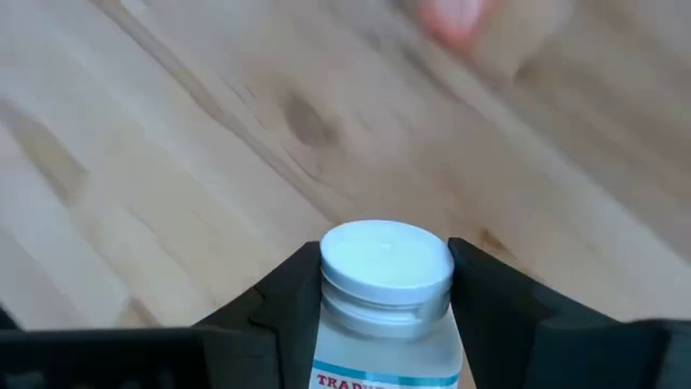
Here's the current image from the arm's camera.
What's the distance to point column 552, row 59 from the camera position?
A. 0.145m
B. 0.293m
A. 0.145m
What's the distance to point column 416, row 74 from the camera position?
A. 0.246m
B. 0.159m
B. 0.159m
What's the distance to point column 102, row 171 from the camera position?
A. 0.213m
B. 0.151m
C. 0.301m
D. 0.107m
A. 0.213m
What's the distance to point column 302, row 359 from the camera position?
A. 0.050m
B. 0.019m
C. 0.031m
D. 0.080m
D. 0.080m
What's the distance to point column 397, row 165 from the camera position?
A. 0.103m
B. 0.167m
B. 0.167m
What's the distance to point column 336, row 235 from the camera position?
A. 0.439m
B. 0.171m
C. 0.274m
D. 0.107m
D. 0.107m
